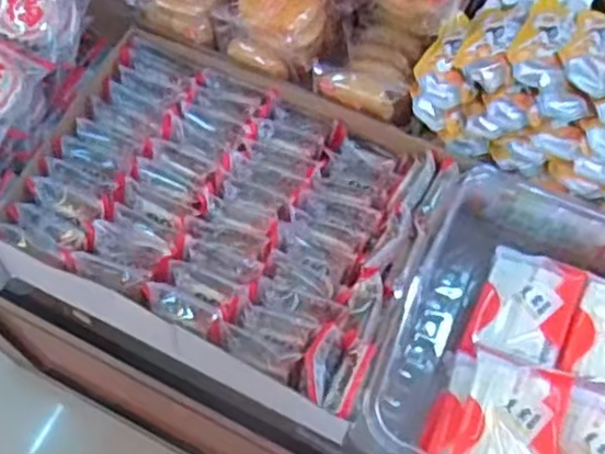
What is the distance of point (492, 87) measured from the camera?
0.640 metres

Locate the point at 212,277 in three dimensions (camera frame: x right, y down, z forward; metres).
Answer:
(-0.080, 0.045, 0.640)

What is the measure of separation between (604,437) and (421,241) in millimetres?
212

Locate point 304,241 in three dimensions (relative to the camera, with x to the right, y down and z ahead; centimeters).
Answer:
(0.0, 1.4, 66.5)

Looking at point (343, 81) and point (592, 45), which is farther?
point (343, 81)

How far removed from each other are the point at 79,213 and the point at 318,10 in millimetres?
287

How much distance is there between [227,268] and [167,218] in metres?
0.074

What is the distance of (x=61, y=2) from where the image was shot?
686mm

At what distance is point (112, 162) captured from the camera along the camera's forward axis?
2.248ft

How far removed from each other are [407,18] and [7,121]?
37.0cm

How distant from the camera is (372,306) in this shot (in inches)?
24.69

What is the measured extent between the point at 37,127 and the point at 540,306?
49.7 cm

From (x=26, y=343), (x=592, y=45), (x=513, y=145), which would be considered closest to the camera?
(x=592, y=45)

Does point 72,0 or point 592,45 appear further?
point 72,0

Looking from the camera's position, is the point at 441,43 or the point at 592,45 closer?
the point at 592,45

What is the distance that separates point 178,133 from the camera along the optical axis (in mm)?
702

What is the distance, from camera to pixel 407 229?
2.147 ft

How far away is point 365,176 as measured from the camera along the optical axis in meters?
0.705

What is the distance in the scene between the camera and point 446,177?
68.8cm

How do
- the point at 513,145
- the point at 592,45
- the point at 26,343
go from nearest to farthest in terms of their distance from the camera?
1. the point at 592,45
2. the point at 513,145
3. the point at 26,343

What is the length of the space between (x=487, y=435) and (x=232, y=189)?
30.2 cm

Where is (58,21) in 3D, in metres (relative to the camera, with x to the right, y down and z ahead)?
(-0.227, -0.191, 0.681)

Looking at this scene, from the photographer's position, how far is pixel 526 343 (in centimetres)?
65.5
